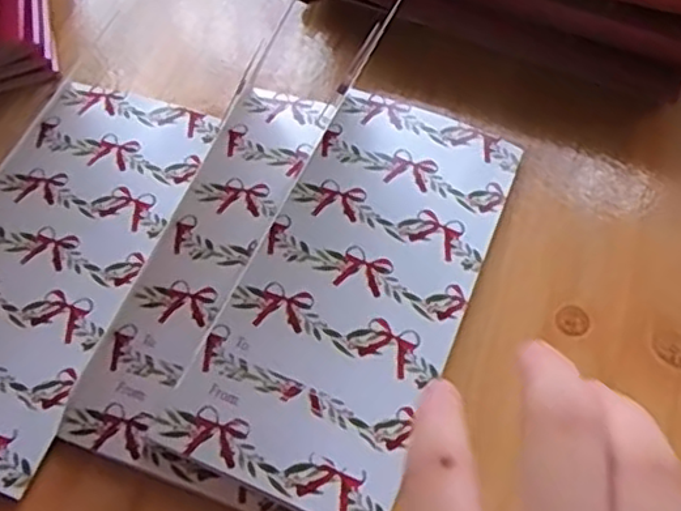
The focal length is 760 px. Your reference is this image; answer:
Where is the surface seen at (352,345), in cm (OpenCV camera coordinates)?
(0.4, 3.2, 28.2)

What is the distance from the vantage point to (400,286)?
294 millimetres

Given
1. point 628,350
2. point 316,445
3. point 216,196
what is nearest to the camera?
point 316,445

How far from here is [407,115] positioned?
334 mm

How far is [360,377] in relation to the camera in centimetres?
27.7

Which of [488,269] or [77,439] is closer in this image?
[77,439]

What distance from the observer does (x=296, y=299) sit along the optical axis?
290 millimetres

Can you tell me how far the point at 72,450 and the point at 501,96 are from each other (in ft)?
0.79

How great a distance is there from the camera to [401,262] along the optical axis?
300mm

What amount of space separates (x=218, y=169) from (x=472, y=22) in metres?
0.14

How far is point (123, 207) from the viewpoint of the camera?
321 mm

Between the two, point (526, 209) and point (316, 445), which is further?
point (526, 209)

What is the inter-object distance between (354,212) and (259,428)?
9.3cm

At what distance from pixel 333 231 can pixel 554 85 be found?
0.446 feet

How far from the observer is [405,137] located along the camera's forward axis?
328 millimetres

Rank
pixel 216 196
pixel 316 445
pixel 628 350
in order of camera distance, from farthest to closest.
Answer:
1. pixel 216 196
2. pixel 628 350
3. pixel 316 445

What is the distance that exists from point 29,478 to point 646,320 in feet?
0.76

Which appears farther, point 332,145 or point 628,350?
point 332,145

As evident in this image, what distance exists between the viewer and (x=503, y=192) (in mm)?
321

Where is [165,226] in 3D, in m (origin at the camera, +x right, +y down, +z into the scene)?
(-0.073, -0.012, 0.317)

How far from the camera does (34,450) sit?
0.27 meters

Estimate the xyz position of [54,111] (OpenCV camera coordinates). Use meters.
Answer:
(-0.132, -0.067, 0.348)

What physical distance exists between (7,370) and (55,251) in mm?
50
